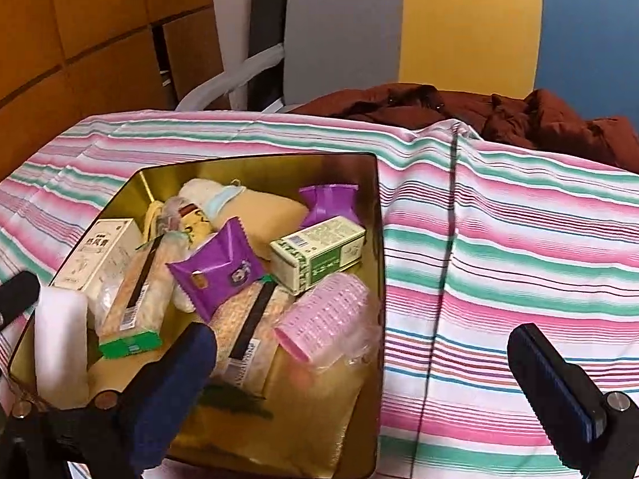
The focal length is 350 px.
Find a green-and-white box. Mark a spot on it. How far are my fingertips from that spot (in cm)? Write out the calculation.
Where the fingertips would meet: pixel (363, 317), depth ≈ 12.9 cm
Green-and-white box: pixel (326, 248), depth ≈ 24.5 cm
Forward = object depth - fingertip depth = 24.5 - 12.9 = 11.6 cm
Right of the fingertips ≈ -2.5 cm
Down from the fingertips ≈ -1.7 cm
Distance = √(forward² + right² + down²) = √(11.6² + (-2.5)² + (-1.7)²) = 12.0 cm
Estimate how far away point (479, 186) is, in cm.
36.8
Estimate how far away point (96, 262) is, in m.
0.223
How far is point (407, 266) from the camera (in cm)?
28.7
